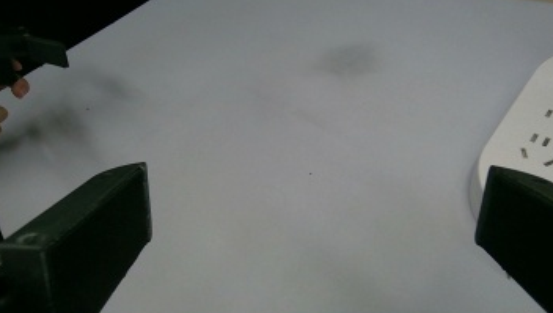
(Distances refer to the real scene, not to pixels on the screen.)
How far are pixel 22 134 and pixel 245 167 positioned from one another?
12.18 inches

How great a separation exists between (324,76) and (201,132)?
0.133 m

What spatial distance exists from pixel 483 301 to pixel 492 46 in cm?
22.9

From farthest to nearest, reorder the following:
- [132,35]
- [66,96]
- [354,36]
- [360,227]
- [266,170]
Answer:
[132,35]
[66,96]
[354,36]
[266,170]
[360,227]

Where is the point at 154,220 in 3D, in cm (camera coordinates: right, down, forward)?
(-10.0, 5.3, 28.2)

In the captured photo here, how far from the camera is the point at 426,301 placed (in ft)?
0.638

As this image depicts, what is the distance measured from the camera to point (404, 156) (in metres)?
0.257

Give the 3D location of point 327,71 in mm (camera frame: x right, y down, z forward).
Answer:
(51, -85, 341)

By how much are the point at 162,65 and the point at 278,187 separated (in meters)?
0.260

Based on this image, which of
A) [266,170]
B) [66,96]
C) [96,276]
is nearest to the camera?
[96,276]

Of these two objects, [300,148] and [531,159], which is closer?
[531,159]

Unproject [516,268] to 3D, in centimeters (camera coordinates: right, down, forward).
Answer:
(5.6, 2.6, 7.9)

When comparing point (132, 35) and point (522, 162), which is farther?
point (132, 35)

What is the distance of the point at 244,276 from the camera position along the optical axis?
233 mm

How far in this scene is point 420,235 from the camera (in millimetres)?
218

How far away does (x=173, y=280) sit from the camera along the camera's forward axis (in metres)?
0.245

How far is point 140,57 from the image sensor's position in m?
0.460

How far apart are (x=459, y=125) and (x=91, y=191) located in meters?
0.261

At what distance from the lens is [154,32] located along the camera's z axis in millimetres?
497

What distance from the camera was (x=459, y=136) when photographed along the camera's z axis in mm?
255

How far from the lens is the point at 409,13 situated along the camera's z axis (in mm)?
367

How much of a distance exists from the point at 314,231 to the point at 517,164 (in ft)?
0.428
